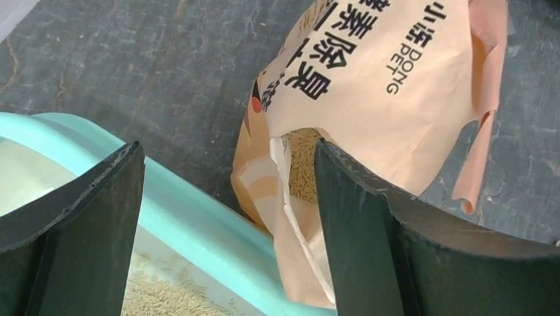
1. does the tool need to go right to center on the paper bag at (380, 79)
Yes
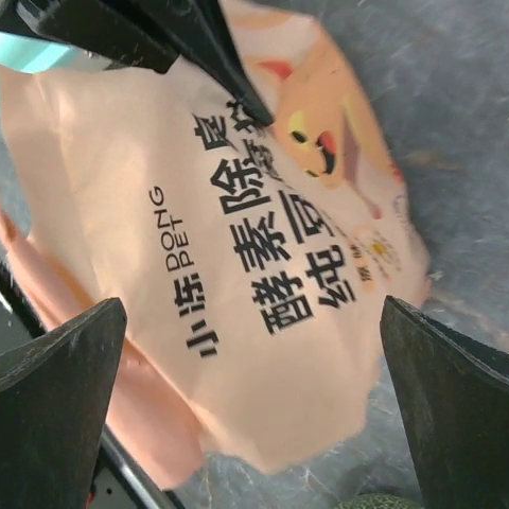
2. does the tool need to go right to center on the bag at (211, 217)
No
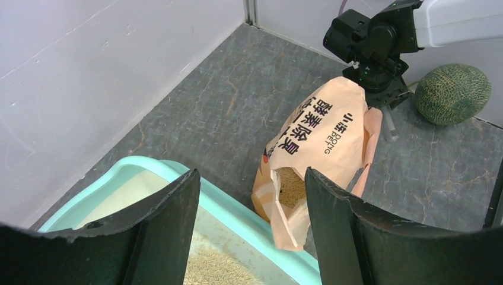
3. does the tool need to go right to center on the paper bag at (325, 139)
Yes
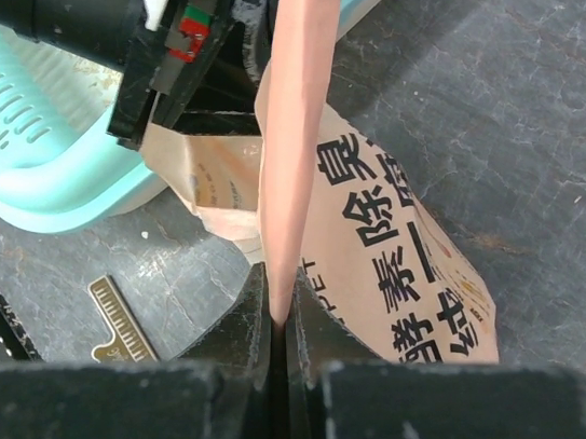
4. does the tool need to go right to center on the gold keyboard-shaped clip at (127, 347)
No
